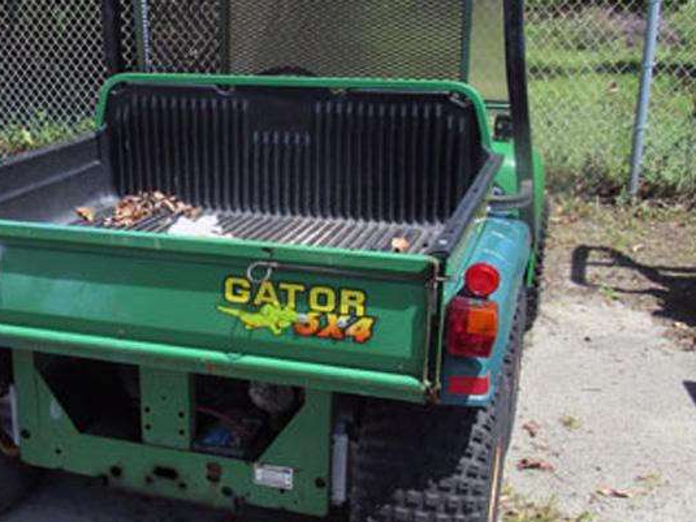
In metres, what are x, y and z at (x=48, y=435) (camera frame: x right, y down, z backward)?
(-0.95, 0.55, -3.31)

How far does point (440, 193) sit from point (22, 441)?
73.8 inches

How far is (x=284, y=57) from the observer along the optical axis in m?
4.70

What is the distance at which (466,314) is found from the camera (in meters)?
2.58

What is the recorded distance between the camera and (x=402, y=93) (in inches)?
163

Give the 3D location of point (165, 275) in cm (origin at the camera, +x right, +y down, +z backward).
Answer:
(-48, 4, -278)

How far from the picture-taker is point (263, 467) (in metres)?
3.08

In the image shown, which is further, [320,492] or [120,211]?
[120,211]

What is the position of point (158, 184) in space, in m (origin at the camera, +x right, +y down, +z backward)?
(-0.80, -0.32, -4.48)

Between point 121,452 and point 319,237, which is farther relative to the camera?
point 319,237

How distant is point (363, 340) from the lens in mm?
2643

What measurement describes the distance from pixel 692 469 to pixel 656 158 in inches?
154

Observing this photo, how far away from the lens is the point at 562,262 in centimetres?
666

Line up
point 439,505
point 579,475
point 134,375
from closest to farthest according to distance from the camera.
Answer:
point 439,505 < point 134,375 < point 579,475

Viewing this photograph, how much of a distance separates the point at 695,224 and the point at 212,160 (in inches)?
159

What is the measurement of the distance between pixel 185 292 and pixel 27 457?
1.02 m

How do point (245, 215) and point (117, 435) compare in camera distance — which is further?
point (245, 215)

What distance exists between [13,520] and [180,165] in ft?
5.42

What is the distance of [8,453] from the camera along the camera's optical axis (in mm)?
3461

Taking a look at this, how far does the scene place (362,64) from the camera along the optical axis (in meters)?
4.57

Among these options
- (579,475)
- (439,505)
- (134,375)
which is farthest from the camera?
(579,475)

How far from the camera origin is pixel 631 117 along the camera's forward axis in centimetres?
778

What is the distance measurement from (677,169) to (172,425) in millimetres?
5335
